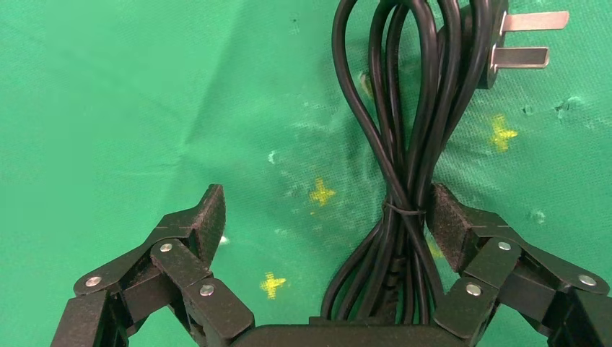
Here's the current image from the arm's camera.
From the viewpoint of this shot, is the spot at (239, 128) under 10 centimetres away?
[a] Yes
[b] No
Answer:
b
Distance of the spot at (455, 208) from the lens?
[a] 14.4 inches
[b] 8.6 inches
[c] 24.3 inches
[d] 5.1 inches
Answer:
d
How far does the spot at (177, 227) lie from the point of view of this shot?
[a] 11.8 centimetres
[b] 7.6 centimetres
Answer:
a
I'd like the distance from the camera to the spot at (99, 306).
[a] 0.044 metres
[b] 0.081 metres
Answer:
b
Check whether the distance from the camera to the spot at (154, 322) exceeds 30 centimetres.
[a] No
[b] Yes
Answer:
a
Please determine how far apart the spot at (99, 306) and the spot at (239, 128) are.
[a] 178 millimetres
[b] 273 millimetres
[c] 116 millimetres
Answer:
c
